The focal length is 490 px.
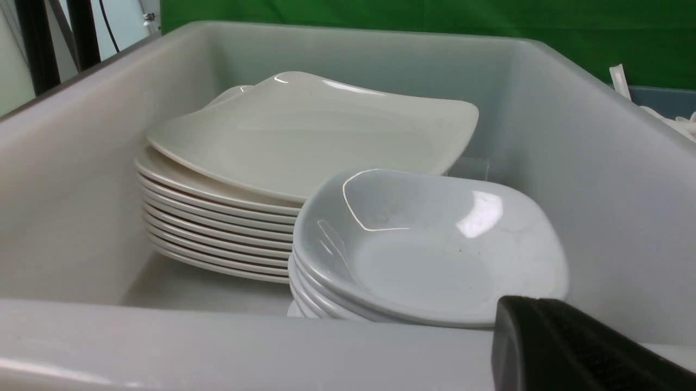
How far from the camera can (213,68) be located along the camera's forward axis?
571 millimetres

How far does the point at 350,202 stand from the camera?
301 mm

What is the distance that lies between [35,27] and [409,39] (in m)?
0.73

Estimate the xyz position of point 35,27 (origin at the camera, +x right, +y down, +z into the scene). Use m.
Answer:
(-0.576, -0.318, 0.901)

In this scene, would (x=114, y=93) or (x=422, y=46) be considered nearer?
(x=114, y=93)

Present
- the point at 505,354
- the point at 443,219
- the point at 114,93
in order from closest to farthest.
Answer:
the point at 505,354 → the point at 443,219 → the point at 114,93

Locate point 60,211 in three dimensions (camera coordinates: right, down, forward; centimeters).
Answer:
(-17.9, 0.6, 30.6)

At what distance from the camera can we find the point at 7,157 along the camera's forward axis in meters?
0.26

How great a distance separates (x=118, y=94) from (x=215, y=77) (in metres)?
0.21

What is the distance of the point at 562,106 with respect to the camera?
17.91 inches

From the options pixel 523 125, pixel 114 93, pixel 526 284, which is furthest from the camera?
pixel 523 125

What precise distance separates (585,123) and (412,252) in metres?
0.21

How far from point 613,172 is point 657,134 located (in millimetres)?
45

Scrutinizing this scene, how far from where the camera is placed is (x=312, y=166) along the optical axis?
0.41 m

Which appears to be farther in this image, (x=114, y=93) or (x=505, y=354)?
(x=114, y=93)

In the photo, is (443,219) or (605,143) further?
(605,143)

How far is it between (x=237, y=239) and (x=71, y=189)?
0.360 feet

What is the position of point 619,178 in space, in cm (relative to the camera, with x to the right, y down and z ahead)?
(19.1, -1.6, 35.0)

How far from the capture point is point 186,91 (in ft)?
1.63

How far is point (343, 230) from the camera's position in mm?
294

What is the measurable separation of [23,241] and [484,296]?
0.836 ft

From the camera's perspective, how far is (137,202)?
0.40 m

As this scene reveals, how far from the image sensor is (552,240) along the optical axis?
0.26 meters
